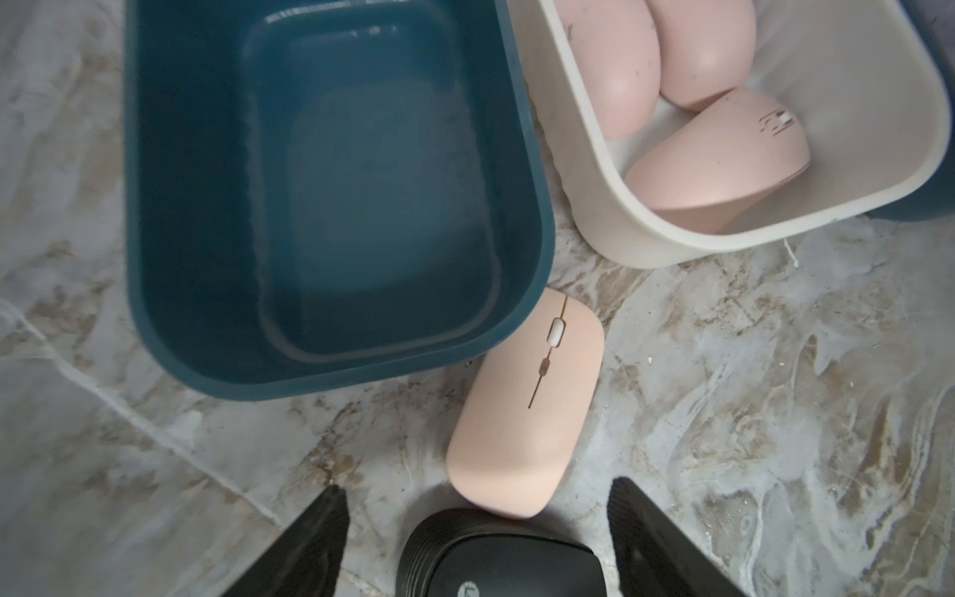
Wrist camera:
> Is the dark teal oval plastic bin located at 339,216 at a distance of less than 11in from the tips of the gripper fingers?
yep
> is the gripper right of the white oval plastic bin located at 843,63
nope
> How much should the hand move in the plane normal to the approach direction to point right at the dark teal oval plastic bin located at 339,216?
0.076m to the left, then 0.046m up
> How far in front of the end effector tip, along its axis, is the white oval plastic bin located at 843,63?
about 0.140m
